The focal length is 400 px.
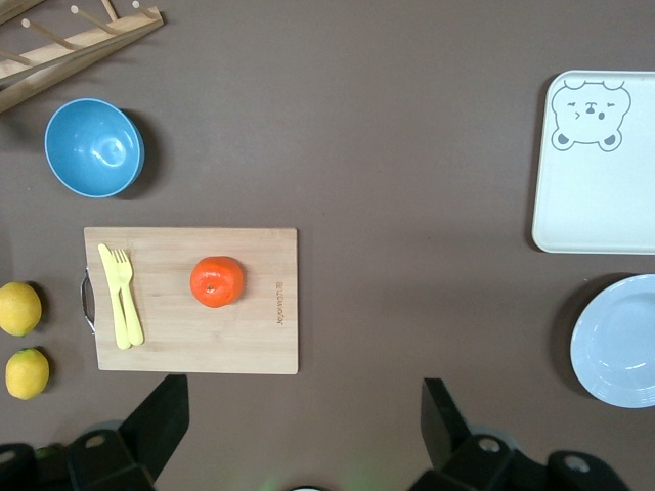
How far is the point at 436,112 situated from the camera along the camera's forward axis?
0.586 metres

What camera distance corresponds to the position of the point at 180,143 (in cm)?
59.8

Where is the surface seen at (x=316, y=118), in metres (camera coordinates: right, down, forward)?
(-0.021, -0.196, 0.590)

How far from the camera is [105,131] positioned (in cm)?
58.0

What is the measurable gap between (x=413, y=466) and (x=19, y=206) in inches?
30.55

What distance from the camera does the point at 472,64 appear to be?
1.886 feet

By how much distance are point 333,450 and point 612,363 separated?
483 millimetres

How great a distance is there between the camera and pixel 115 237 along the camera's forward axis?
612 millimetres

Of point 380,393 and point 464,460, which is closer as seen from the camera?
point 464,460

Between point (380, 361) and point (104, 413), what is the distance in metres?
0.479

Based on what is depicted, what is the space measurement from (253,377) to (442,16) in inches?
24.68

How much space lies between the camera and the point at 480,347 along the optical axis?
64.7 cm

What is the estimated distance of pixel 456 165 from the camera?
0.599 meters

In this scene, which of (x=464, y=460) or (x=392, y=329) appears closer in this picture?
(x=464, y=460)

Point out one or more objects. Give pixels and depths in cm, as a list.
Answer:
- orange [217,281]: 56.1 cm
- pale lavender plate [619,343]: 63.4 cm

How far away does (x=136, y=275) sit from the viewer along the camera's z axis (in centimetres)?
62.1

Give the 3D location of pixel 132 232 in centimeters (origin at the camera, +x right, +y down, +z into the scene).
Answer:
(-30.6, -2.7, 61.0)

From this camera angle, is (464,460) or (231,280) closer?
(464,460)
